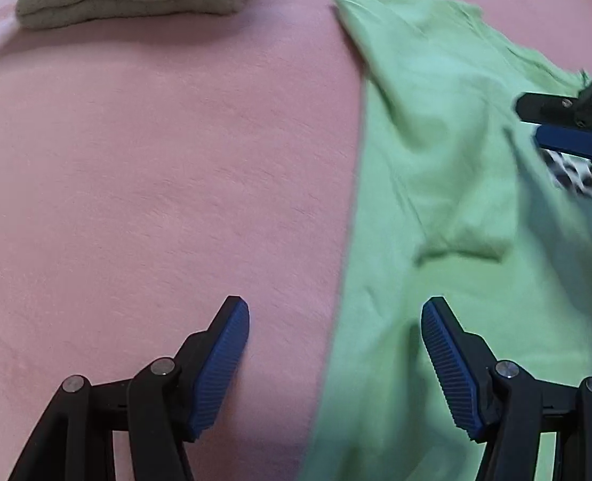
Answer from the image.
1. the camera and point (562, 282) less than 6 cm apart?
(1) Yes
(2) No
2
2. Is point (121, 406) farther from the camera than point (486, 34)?
(1) Yes
(2) No
2
3. What is the distance between the camera and point (199, 265)?
(1) 6.1 cm
(2) 13.3 cm
(3) 28.9 cm
(4) 62.8 cm
2
